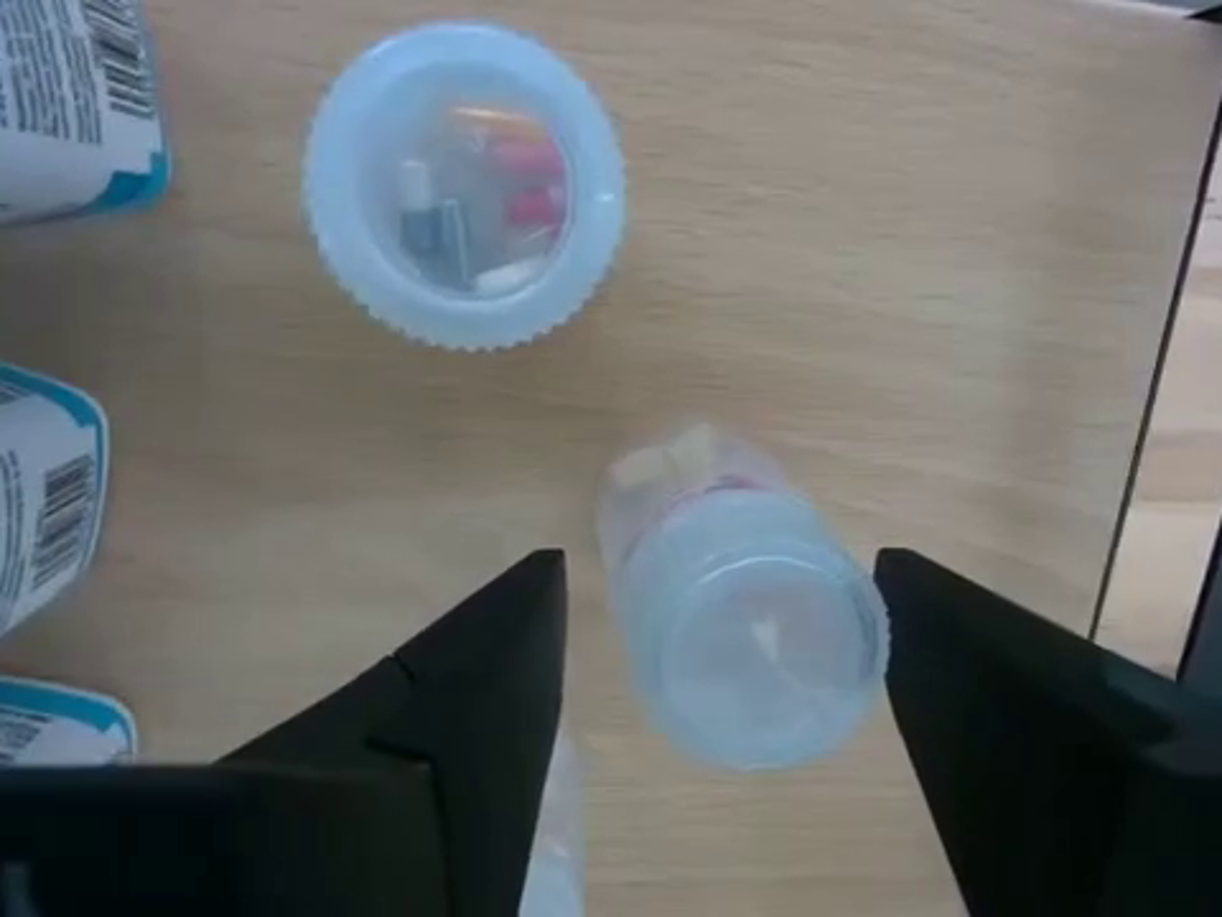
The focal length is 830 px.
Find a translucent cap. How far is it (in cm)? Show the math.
Position in the image: (449, 100)
Edge pixels: (304, 185), (622, 185)
Size in pixels = 622 − 304 = 318 px
Physical size ≈ 3.0 cm
Distance = focal length × physical size / size in pixels = 830 × 3.0 / 318 = 7.8 cm
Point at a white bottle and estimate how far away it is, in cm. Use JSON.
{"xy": [8, 126], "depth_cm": 8.9}
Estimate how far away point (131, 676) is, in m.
0.153
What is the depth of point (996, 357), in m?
0.159
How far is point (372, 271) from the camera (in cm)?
8.0
